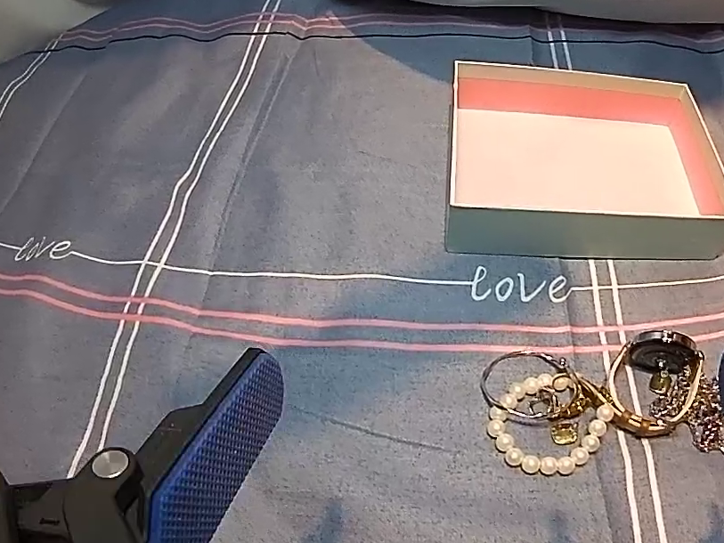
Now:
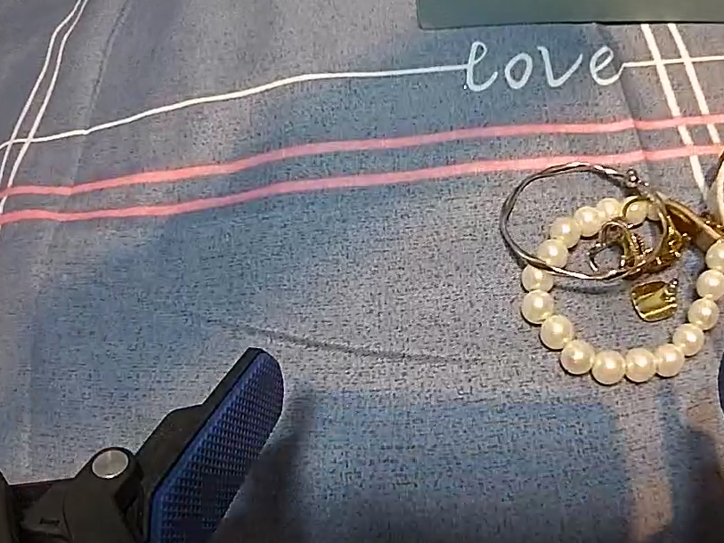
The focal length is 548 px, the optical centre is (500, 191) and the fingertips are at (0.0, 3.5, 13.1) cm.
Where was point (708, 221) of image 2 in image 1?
[602, 392]
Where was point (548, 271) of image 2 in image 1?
[504, 410]
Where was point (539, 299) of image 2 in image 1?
[497, 425]
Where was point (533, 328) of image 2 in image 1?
[492, 439]
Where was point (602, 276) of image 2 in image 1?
[535, 416]
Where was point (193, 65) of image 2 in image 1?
[296, 249]
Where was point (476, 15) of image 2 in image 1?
[483, 248]
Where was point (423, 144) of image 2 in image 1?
[441, 329]
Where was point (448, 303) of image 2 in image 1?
[447, 421]
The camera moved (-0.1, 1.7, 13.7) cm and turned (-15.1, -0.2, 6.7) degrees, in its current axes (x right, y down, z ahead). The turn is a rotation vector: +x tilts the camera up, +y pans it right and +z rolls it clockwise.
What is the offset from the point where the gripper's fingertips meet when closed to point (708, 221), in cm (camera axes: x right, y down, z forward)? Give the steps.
Same point in image 1: (602, 392)
Lens distortion: small
With the camera's turn undone = (602, 392) rotated by (15.1, 0.2, -6.7) degrees = (612, 227)
Shift in x = 612 - 708 = -96 px
Pixels from centre = 612 - 500 = 112 px
Depth = (focal length × move right - pixels from centre × move ahead) / shift = (548 × (-0.1) - 112 × 13.7) / (-96) = (-54.8 - 1534.4) / (-96) = -1589.2 / (-96) = 16.6 cm
Right of the camera ≈ 6.6 cm
Down from the camera ≈ 0.9 cm
From the fingertips = (right, down, depth) - fingertips = (6.6, 0.9, 16.6) - (0.0, 3.5, 13.1) = (6.6, -2.6, 3.5) cm
Between the fingers? no
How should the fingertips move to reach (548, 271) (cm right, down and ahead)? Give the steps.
Same point in image 1: (504, 410)
Lens distortion: too large to triangulate
Depth by eye ≈ 16.1 cm
Right of the camera = (x - centre x) × depth / focal length = (548 - 500) × 16.1 / 548 = 1.4 cm
Down from the camera = (y - centre y) × depth / focal length = (271 - 191) × 16.1 / 548 = 2.4 cm
From the fingertips = (right, down, depth) - fingertips = (1.4, 2.4, 16.1) - (0.0, 3.5, 13.1) = (1.4, -1.1, 3.0) cm
Between the fingers? no
